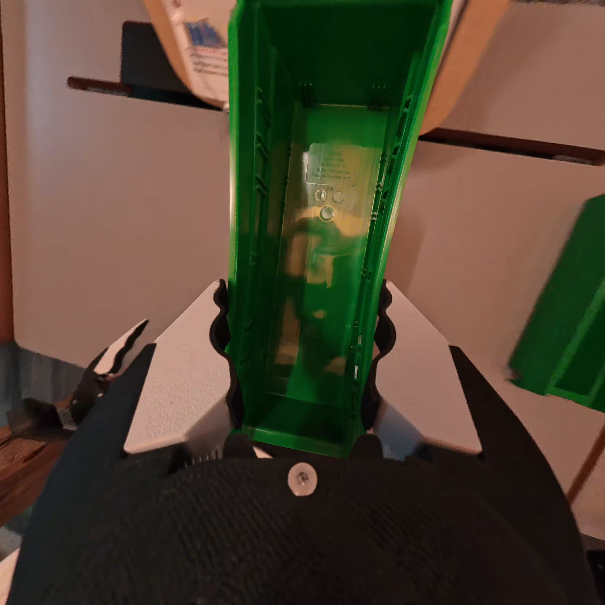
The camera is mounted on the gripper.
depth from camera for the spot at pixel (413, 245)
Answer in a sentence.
I'd say 41.9 cm.
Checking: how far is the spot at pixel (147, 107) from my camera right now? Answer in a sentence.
It's about 46.3 cm away.
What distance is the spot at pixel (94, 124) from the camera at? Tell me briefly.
Estimated at 48.9 cm.
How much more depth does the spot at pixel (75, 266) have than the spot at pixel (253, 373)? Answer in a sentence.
It's 36.1 cm deeper.
